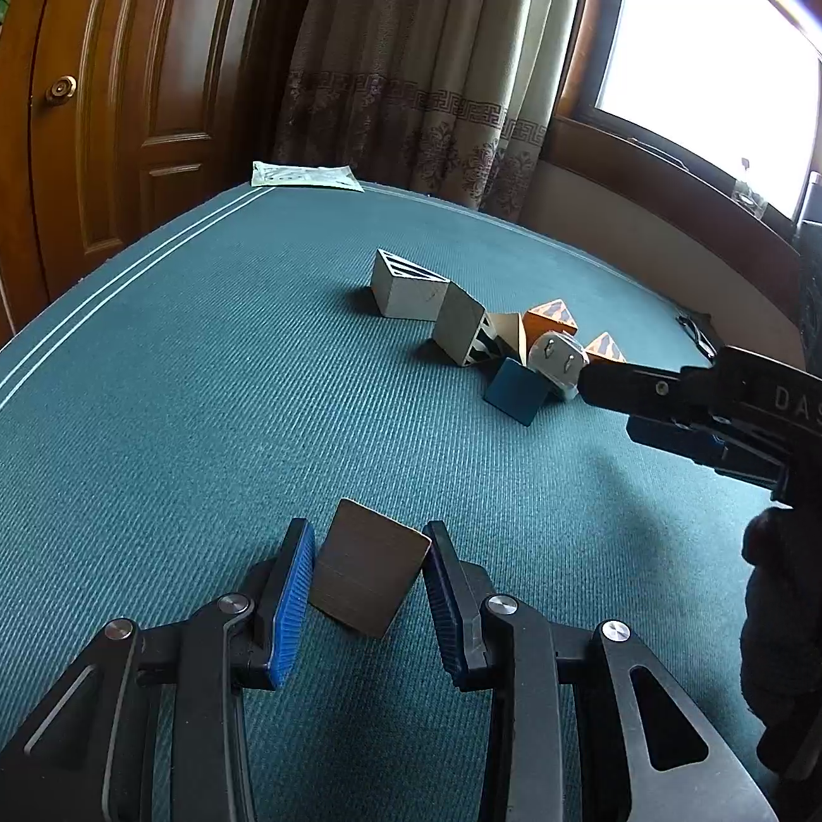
<question>Horizontal direction for moving the blue block located at (x=516, y=389) to the brown wooden block located at (x=369, y=560)? (left/right)</question>
<answer>left</answer>
<question>Is the brown wooden block located at (x=369, y=560) too wide to go between the gripper's fingers at their full opening of 12mm? Reply YES or NO.</question>
<answer>YES</answer>
<question>Direction in the image for moving the brown wooden block located at (x=369, y=560) to the blue block located at (x=516, y=389)? Answer up or down.</question>
<answer>up</answer>
<question>compared to the brown wooden block located at (x=369, y=560), is the blue block located at (x=516, y=389) closer to or farther from the camera?</question>
<answer>farther</answer>
